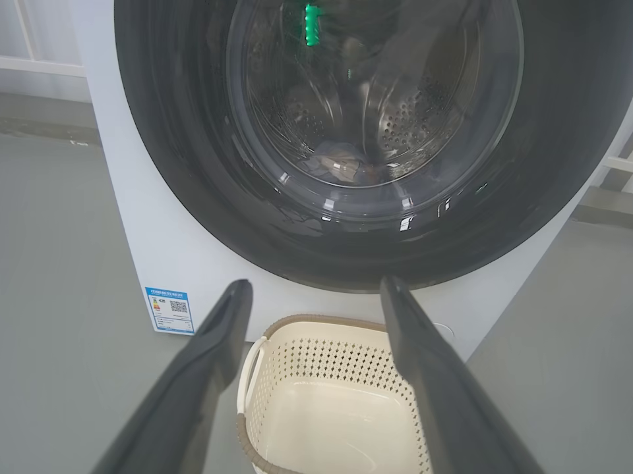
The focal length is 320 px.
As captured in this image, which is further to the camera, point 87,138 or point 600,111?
point 87,138

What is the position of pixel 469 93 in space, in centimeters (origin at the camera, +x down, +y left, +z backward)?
(-14.6, -15.6, -31.3)

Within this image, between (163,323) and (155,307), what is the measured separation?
40mm

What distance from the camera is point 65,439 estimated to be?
0.43m

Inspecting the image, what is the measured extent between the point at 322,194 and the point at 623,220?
1.36m

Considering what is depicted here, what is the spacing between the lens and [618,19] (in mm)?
230

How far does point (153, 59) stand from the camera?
0.911ft

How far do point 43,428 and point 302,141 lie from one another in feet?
1.73

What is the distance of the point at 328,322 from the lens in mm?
491

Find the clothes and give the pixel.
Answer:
[344, 168]

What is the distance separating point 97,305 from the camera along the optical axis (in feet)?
1.99

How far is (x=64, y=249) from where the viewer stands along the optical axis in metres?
0.70

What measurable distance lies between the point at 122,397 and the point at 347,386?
0.35 metres

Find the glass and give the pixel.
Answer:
(364, 98)

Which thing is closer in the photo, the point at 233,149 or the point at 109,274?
the point at 233,149

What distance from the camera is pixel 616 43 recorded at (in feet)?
0.79

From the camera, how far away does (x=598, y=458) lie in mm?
474

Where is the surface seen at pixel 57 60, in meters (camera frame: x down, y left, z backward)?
(-0.538, 0.791, -0.945)

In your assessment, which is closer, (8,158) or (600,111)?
(600,111)
